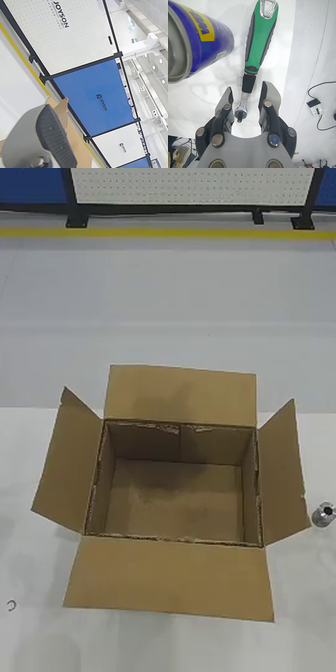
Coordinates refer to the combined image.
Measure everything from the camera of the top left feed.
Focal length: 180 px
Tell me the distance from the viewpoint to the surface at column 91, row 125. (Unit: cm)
342.6
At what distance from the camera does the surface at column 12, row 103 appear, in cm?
190.5
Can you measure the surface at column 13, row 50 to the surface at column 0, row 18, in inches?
14.8
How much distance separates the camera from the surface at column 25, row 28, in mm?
2463
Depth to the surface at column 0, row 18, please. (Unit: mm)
2399
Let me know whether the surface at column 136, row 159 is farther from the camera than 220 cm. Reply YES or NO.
YES
